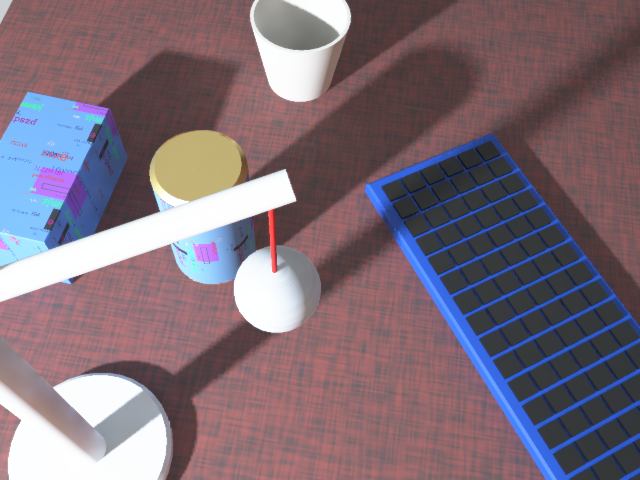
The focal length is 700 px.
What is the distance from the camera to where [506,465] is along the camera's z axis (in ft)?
1.646

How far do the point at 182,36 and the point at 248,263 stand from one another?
42.6 cm

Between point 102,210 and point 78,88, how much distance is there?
0.464ft

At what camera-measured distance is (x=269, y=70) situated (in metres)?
0.628

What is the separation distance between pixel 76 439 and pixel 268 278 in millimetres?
192

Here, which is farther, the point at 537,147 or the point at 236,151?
the point at 537,147

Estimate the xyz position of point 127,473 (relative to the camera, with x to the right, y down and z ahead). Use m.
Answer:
(-0.131, 0.159, 0.477)

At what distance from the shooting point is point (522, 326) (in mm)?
536

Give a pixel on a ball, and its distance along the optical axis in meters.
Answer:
(277, 290), 0.324 meters

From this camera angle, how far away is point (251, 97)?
65.6cm

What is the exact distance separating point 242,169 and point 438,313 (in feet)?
0.656

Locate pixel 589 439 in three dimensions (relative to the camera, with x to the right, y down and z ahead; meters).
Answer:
(0.191, 0.141, 0.496)

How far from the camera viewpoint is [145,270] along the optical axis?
22.30 inches

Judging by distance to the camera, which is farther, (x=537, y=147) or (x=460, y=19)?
(x=460, y=19)

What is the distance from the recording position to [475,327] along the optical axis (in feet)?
1.752

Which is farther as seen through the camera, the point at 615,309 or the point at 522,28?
the point at 522,28

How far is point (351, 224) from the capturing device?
594 millimetres

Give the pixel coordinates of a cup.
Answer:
(300, 33)

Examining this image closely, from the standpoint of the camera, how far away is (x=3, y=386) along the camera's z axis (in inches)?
12.82
